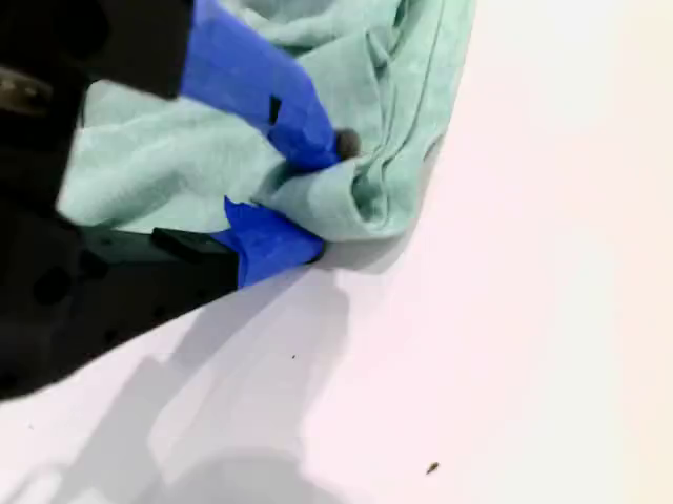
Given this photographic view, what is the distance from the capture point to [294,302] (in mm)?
144

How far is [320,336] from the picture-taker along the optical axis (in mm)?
135

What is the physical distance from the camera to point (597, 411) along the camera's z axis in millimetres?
103

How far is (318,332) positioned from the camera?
0.446ft
